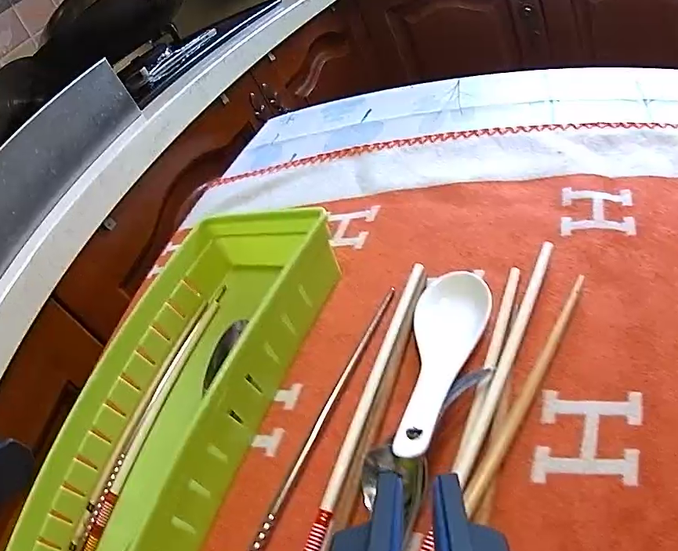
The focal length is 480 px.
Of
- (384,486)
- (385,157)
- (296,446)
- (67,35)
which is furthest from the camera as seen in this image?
(67,35)

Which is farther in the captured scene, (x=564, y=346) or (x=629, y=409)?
(x=564, y=346)

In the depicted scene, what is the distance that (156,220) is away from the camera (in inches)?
19.96

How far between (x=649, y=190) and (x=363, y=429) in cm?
23.0

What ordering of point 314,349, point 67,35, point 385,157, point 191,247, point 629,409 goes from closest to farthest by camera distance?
point 629,409 → point 314,349 → point 191,247 → point 385,157 → point 67,35

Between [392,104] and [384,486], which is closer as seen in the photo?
[384,486]

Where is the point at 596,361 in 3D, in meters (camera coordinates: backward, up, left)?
(-0.196, -0.037, -0.118)

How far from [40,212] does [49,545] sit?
1.042 feet

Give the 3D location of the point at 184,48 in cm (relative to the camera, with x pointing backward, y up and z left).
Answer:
(-73.5, 39.8, 27.4)

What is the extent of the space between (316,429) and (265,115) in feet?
1.777

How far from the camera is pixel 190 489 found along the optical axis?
20.6cm

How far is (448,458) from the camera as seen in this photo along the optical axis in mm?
195

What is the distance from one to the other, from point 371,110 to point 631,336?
1.223 ft

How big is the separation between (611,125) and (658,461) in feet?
0.882

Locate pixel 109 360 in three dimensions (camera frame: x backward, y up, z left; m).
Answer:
(-0.284, -0.049, 0.151)

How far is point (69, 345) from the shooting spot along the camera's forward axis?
1.333ft

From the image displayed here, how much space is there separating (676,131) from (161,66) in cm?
70.5

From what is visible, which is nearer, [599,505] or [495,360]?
[599,505]

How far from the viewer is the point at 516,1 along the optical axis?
2.519 feet

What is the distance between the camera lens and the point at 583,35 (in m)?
0.760

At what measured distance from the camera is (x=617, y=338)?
0.656 feet

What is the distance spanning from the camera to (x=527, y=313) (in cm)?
22.7

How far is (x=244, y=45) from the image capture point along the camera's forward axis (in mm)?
596
